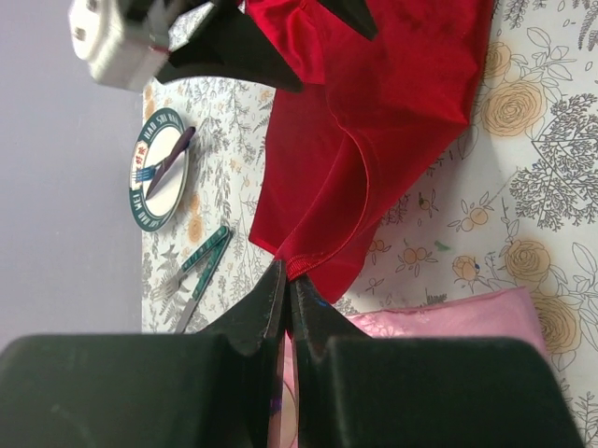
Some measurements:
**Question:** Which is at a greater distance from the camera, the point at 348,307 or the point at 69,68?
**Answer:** point at 69,68

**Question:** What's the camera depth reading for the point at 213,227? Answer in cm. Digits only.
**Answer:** 49.9

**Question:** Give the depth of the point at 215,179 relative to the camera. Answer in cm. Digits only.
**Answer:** 50.5

